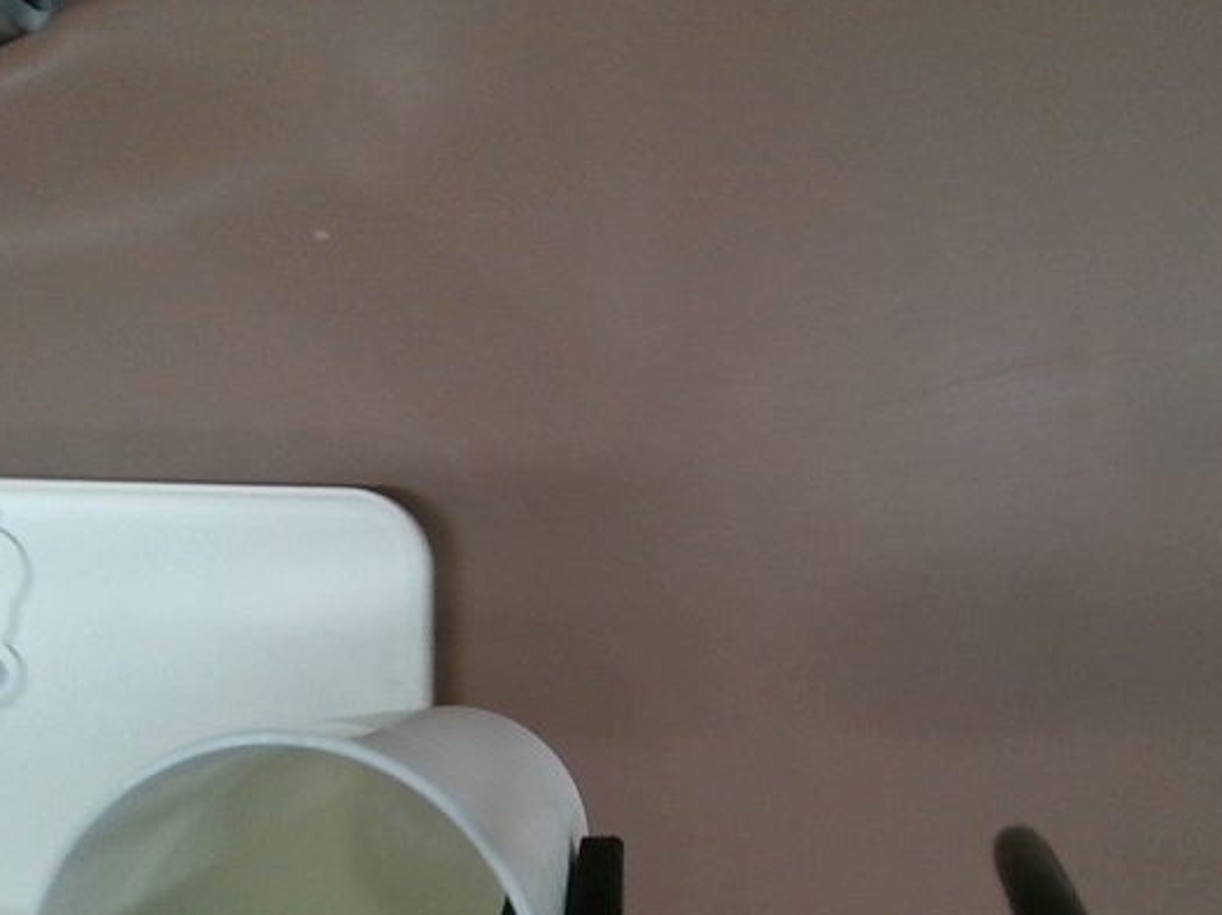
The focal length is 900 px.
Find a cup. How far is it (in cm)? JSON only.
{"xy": [264, 853], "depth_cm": 18.9}
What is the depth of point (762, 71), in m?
0.354
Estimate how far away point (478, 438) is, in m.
0.377
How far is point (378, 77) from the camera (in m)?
0.364
